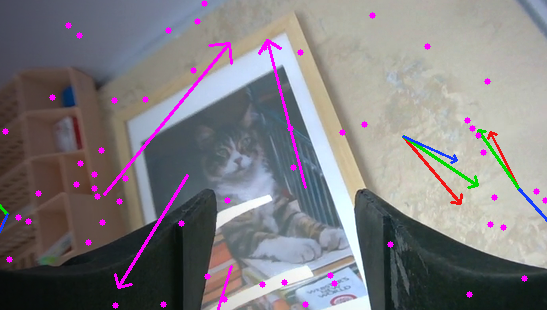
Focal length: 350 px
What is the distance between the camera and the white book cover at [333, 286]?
38.7cm
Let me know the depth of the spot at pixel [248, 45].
50.7cm
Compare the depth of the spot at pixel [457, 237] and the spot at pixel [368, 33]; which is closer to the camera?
the spot at pixel [457, 237]
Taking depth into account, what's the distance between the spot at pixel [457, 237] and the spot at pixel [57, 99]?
65.4cm
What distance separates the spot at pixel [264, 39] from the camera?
49.6cm
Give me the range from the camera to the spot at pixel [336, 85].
44.0cm
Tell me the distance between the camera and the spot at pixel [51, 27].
52.7cm
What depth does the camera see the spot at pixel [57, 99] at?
61.5cm
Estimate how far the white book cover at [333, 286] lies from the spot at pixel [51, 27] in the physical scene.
54.4cm
